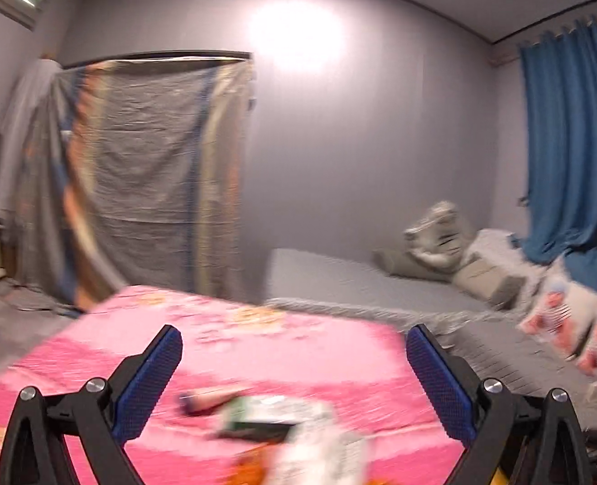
[request] What is the depth value of pixel <214, 74>? Tell me briefly.
[reply] About 4.3 ft.
[request] Which of pixel <457, 165> and pixel <78, 340> is the camera farther from? Tell me briefly.
[reply] My answer is pixel <457, 165>.
[request] How far away does pixel <387, 304> sit from the point where this was shot? Tell me briefly.
[reply] 4.1 ft from the camera.
[request] Need depth of pixel <410, 41> from the camera. Tell me briefly.
[reply] Maybe 6.1 ft.
[request] Estimate the distance between the camera and pixel <138, 274>. Tell me briefly.
[reply] Close to 4.6 ft.
[request] Could you tell me how far apart pixel <457, 165> and pixel <387, 304> really are? Tell me briefly.
[reply] It's about 5.3 ft.
[request] Tell me if pixel <172, 467> is nearer to the camera than 0.3 ft. Reply YES or NO.
[reply] NO.
